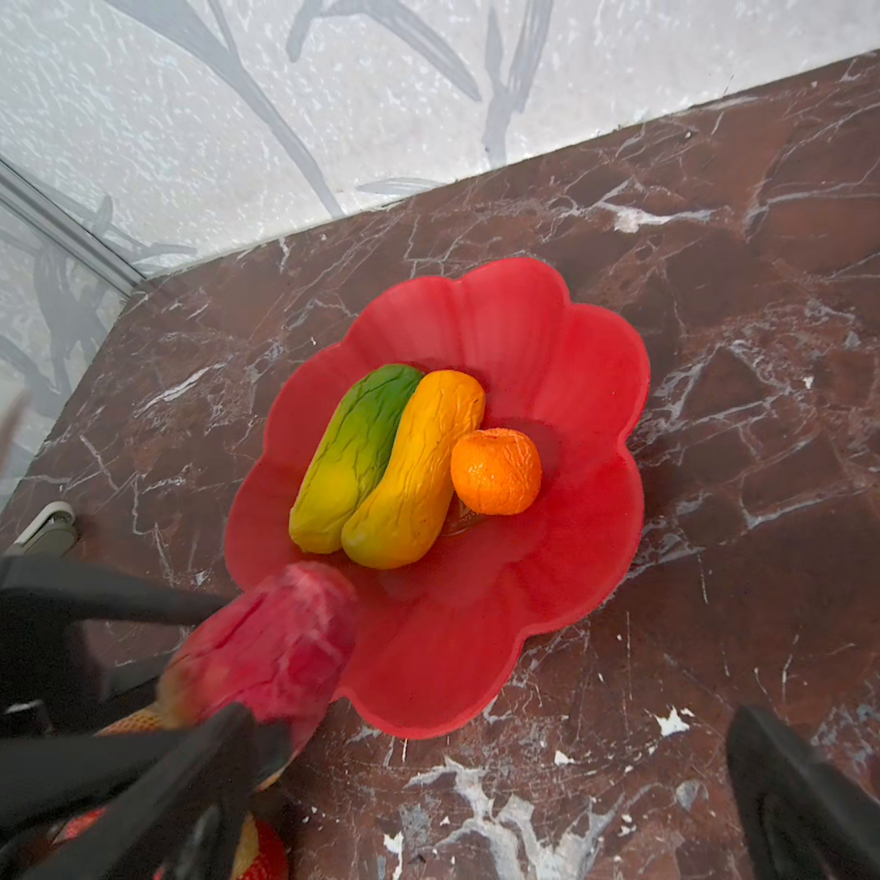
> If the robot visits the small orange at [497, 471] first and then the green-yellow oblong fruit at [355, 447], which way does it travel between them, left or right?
left
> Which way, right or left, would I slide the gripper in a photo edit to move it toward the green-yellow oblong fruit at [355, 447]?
left
